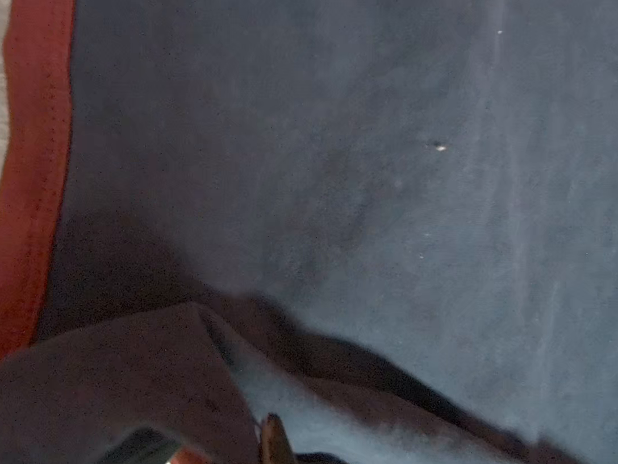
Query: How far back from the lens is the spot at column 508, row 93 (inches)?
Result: About 6.0 inches
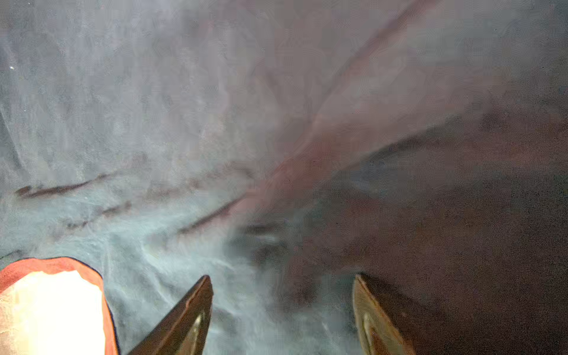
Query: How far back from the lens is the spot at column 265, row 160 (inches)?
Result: About 4.4 inches
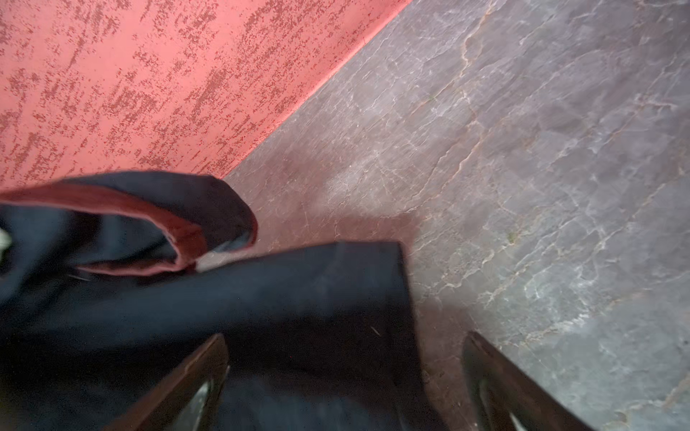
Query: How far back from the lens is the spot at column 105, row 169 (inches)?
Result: About 20.2 inches
